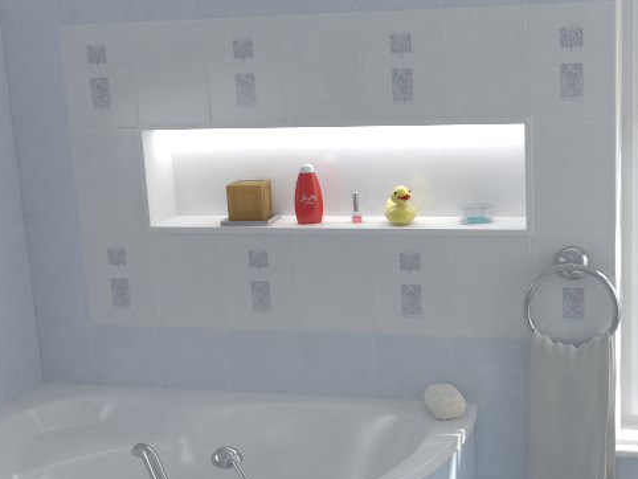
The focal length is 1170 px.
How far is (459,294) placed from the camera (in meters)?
3.61

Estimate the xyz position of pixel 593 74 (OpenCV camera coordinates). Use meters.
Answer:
(0.79, -0.47, 3.35)

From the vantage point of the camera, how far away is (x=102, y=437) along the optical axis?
12.6 ft

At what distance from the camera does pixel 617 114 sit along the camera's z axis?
3389 mm

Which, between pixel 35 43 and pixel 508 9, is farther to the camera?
pixel 35 43

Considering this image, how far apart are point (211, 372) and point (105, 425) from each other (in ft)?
1.29

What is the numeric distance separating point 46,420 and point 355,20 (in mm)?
1655

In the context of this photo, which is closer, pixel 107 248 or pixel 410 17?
pixel 410 17

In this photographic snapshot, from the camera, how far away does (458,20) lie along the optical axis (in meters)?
3.44

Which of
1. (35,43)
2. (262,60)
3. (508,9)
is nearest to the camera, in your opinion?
(508,9)

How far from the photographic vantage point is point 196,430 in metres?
3.76

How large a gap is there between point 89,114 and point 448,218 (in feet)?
3.99

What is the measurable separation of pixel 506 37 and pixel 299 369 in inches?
49.5

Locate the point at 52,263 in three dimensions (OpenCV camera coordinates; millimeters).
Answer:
(-904, 85, 4060)

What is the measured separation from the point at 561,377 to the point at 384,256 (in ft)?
2.18

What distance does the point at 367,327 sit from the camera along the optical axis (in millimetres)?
3732

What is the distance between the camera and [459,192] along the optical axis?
147 inches

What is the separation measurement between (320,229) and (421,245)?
33cm

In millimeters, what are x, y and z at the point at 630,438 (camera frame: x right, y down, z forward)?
(971, 620, 3585)

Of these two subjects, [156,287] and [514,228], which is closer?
[514,228]

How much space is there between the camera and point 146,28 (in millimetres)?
3771

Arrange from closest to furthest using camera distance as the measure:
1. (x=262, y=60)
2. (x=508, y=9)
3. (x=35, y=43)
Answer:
(x=508, y=9) → (x=262, y=60) → (x=35, y=43)

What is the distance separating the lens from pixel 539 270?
3512 mm
